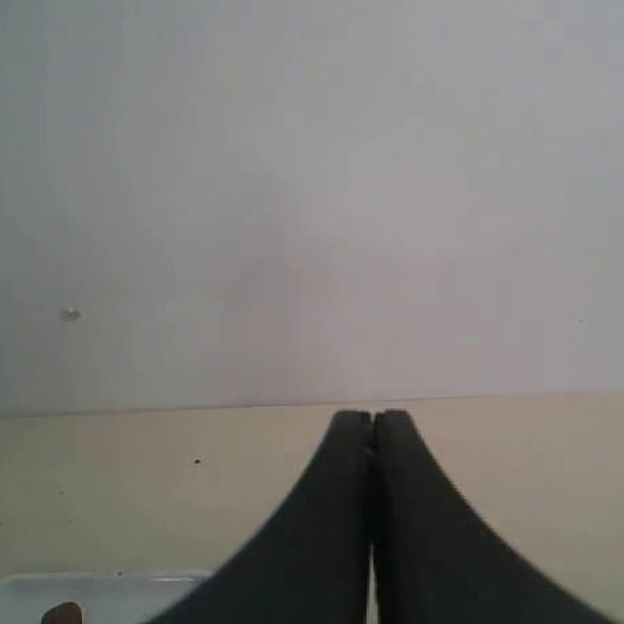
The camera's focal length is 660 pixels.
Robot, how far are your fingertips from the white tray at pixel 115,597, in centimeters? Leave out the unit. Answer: 43.1
